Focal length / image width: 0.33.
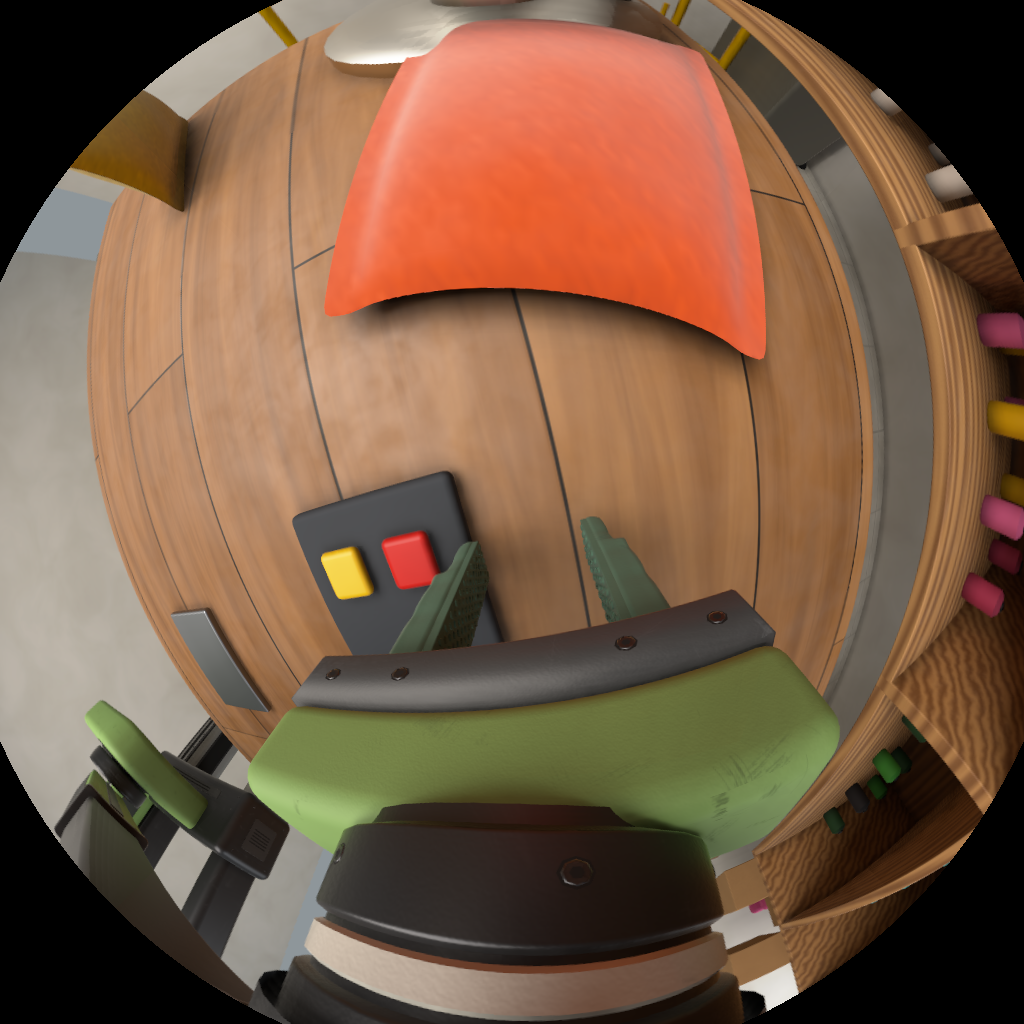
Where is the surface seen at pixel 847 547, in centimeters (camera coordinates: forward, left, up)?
(20.3, -31.4, -3.3)

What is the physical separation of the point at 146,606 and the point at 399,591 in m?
0.446

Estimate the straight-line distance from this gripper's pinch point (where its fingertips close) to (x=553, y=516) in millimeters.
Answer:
30

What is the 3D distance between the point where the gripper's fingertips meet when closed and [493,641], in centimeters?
7.5

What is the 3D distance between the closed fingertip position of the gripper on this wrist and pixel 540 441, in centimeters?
6.2

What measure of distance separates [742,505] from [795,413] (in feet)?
0.273

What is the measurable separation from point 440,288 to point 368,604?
0.198m

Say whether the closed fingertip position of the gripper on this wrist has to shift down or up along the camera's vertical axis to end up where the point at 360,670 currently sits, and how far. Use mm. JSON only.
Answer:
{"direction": "down", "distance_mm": 19}

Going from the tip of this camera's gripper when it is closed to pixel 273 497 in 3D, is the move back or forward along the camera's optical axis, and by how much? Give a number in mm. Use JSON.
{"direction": "forward", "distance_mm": 21}

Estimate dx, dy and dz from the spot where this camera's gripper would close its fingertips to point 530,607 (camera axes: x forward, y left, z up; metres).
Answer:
(0.037, -0.001, -0.043)

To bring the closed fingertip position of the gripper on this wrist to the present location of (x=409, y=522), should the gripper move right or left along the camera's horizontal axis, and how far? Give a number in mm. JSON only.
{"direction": "left", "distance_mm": 72}

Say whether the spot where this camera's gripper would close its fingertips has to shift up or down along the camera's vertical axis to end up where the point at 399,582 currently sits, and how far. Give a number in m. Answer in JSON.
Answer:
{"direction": "down", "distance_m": 0.022}

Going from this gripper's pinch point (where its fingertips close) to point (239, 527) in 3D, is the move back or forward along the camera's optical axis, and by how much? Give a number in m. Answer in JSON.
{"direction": "forward", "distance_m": 0.030}

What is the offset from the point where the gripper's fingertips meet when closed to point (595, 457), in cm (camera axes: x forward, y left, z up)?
(0.9, -3.7, 5.3)

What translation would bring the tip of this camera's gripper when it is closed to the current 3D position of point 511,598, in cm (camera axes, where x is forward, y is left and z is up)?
(3.6, 1.2, -3.7)

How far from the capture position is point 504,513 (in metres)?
0.204

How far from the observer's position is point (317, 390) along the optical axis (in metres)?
0.185

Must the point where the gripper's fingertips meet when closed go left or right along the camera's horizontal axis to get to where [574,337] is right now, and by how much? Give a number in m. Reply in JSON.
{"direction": "right", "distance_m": 0.024}

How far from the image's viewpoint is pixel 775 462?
188 mm

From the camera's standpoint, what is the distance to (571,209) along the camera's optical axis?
11.5 cm
